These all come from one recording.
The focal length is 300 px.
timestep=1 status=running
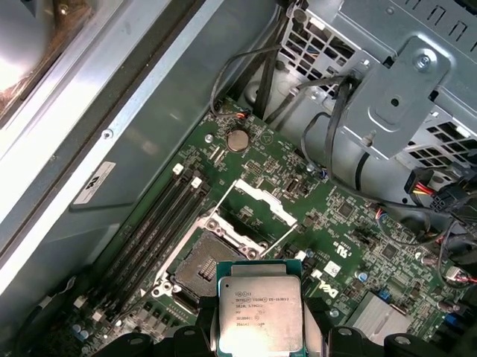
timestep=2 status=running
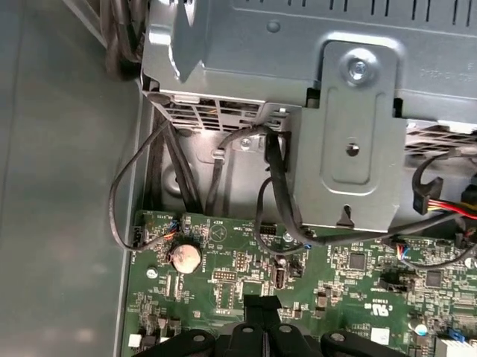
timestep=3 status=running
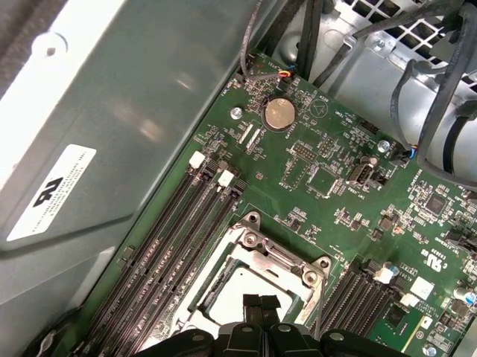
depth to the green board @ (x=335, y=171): 0.196 meters
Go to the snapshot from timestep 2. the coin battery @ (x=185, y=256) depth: 0.204 meters
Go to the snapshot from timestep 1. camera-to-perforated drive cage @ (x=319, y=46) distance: 0.234 meters
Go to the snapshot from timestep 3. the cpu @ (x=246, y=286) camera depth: 0.185 meters
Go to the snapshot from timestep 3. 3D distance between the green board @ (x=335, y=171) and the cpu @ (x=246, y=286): 0.095 meters
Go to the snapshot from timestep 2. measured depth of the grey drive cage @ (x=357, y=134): 0.131 meters
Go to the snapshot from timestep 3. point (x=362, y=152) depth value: 0.197 meters
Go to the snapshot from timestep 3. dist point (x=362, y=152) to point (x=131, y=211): 0.153 meters
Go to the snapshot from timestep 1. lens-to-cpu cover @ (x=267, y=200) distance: 0.280 meters
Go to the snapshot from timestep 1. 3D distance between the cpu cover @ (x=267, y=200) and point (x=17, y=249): 0.197 meters
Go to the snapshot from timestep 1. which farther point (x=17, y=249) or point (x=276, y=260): point (x=276, y=260)
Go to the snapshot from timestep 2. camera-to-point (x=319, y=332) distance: 0.211 meters
